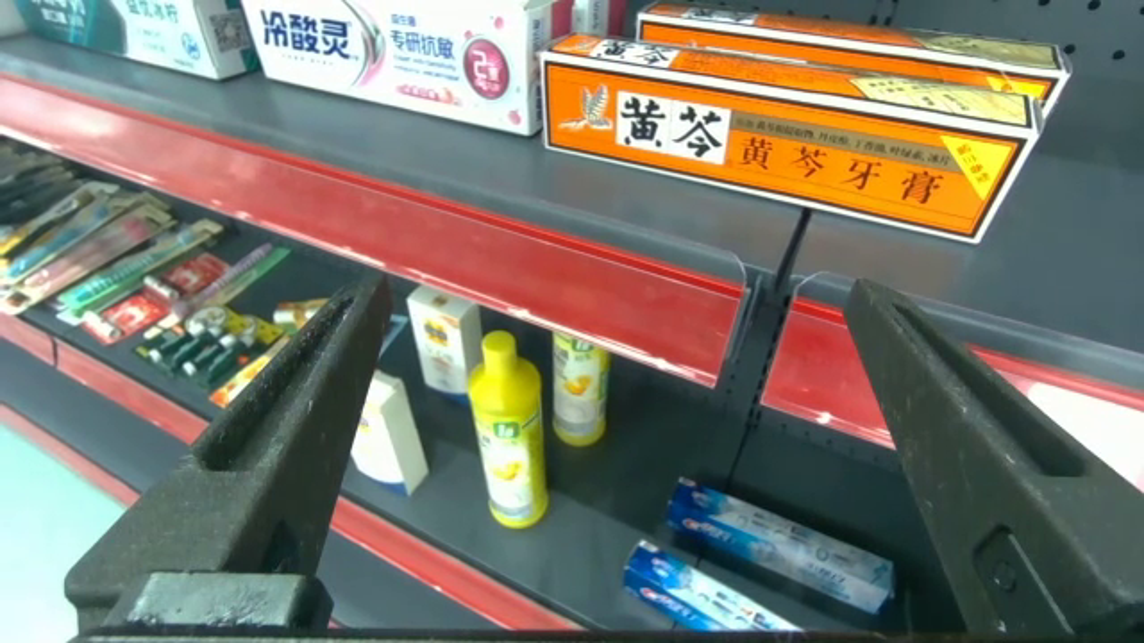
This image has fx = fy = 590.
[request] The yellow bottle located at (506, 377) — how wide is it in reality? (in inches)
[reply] It measures about 2 inches.
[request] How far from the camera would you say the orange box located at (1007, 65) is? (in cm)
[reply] 25 centimeters.
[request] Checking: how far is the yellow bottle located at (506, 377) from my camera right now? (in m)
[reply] 0.46 meters from the camera.
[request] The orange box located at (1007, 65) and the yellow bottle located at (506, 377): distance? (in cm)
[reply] They're about 35 centimeters apart.
